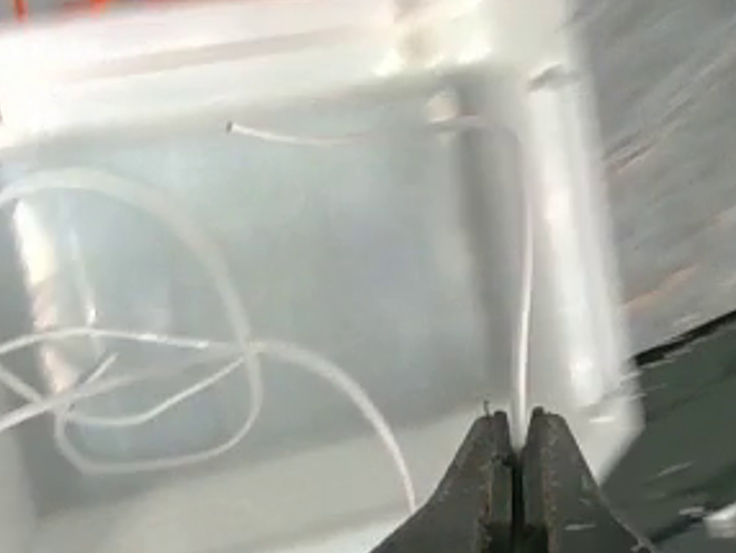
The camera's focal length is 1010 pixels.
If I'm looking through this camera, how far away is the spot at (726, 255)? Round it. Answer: 33 cm
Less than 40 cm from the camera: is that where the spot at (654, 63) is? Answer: yes
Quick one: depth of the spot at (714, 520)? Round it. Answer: 33 cm
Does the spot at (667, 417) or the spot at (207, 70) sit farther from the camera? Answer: the spot at (667, 417)
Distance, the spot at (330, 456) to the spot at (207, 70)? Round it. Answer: 12 cm
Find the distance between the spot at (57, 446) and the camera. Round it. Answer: 29 cm
